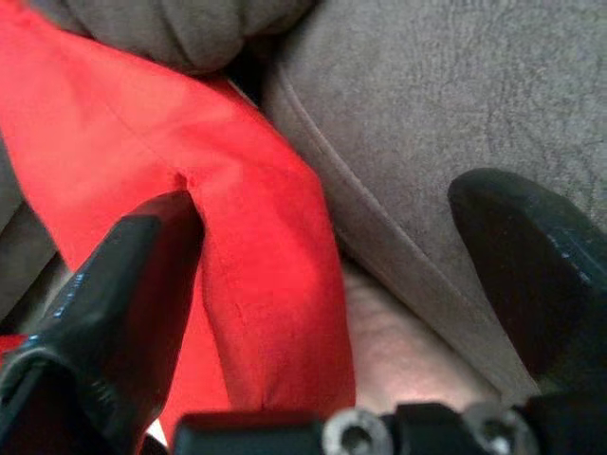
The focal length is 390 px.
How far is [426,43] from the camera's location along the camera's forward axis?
0.380 feet

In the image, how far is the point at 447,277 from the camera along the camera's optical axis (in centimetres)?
11.6

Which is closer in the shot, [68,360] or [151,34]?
[68,360]

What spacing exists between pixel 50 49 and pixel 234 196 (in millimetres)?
132

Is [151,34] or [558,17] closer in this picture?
[558,17]

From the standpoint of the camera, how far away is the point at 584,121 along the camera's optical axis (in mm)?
92

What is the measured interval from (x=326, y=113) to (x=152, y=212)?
0.306 feet

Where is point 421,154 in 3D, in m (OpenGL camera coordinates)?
(0.039, 0.021, -0.122)

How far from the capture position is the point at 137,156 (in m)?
0.127

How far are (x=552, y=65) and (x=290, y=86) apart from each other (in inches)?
3.89

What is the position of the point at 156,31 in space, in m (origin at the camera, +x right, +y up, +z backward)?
(-0.050, 0.065, -0.131)

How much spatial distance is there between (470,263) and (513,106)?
4.4 cm

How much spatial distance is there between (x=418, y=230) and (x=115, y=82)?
11.6 cm

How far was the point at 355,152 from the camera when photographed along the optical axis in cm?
14.4

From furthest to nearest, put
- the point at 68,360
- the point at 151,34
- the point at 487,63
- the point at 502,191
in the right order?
the point at 151,34, the point at 487,63, the point at 502,191, the point at 68,360

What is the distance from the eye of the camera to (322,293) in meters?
0.092

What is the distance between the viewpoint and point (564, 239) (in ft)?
0.211

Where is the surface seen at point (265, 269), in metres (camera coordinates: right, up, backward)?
(-0.008, -0.011, -0.088)

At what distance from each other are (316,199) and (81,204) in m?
0.090

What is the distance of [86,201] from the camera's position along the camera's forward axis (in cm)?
13.9

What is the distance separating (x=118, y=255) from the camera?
0.065 m

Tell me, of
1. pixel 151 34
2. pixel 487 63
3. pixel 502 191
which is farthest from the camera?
pixel 151 34

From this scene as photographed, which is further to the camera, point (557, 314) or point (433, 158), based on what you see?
point (433, 158)
